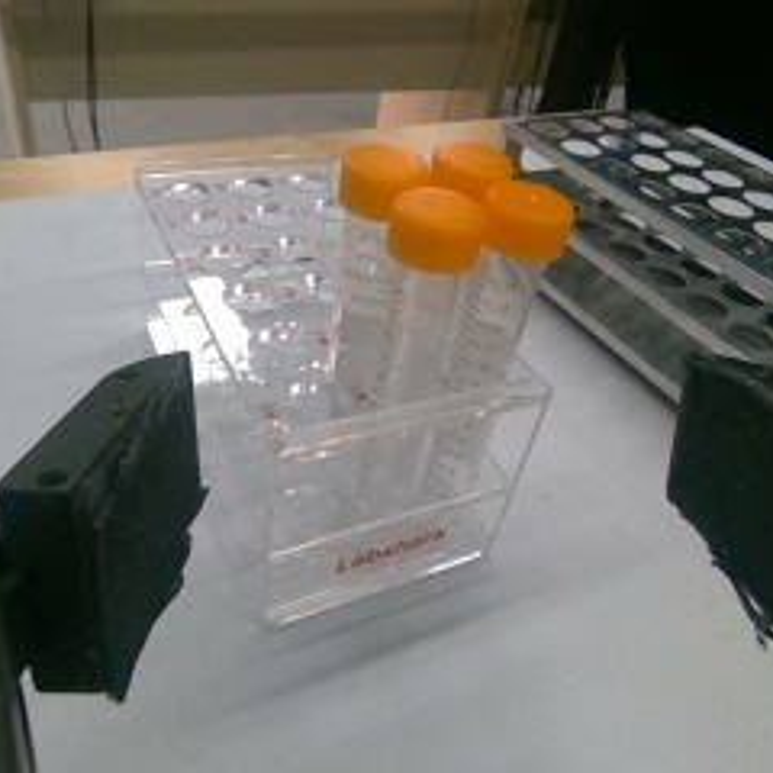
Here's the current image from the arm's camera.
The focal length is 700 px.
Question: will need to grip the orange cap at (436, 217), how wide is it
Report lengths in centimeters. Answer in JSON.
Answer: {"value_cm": 1.9}

